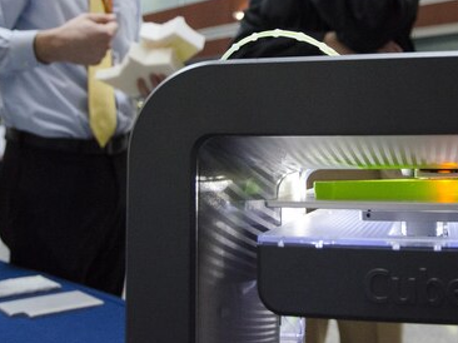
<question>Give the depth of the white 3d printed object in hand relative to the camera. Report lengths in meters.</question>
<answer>1.58 m</answer>
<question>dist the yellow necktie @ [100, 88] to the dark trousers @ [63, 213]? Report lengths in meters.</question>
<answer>0.31 m</answer>
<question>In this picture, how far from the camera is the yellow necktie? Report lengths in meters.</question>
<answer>1.74 m</answer>
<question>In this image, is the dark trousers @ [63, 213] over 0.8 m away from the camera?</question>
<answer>yes</answer>
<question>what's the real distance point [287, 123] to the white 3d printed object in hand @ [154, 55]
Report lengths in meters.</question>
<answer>0.94 m</answer>
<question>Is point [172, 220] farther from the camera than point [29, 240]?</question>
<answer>no</answer>
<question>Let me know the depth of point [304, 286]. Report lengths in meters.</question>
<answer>0.68 m</answer>
